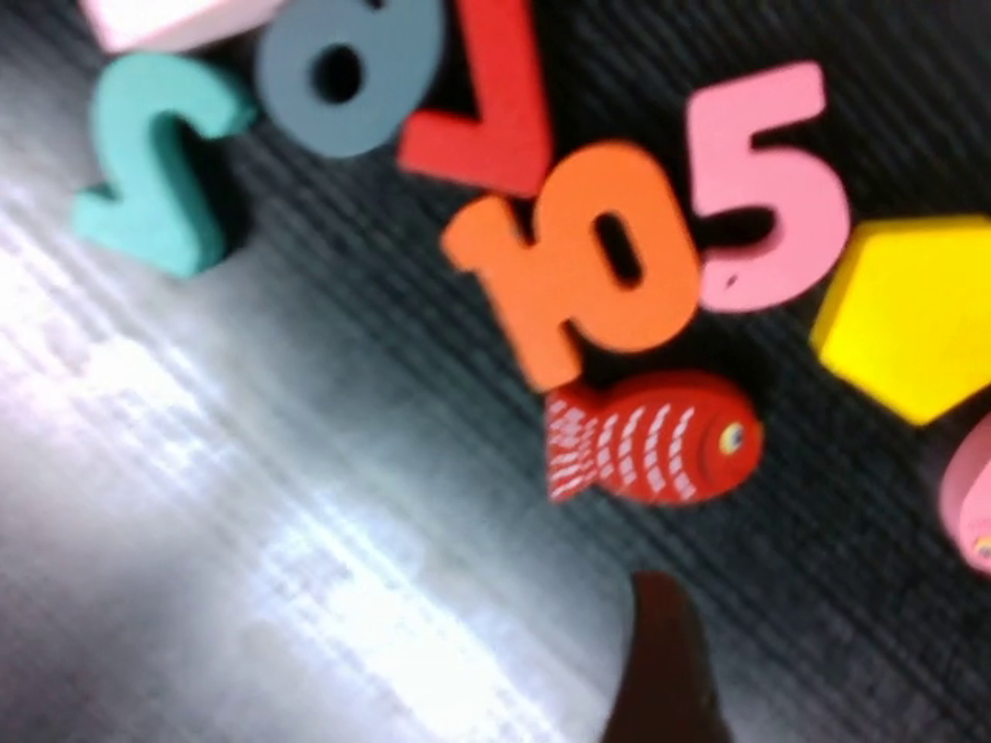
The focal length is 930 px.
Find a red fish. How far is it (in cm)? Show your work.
Position in the image: (651, 438)
Endpoints: (547, 437), (764, 437)
Size in the image = 764 - 547 = 217 px
Real size ≈ 3.9 cm
Distance from the camera = focal length × real size / size in the image = 930 × 3.9 / 217 = 16.7 cm
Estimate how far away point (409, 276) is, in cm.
17.9
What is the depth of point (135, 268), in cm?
18.6
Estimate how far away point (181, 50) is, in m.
0.164
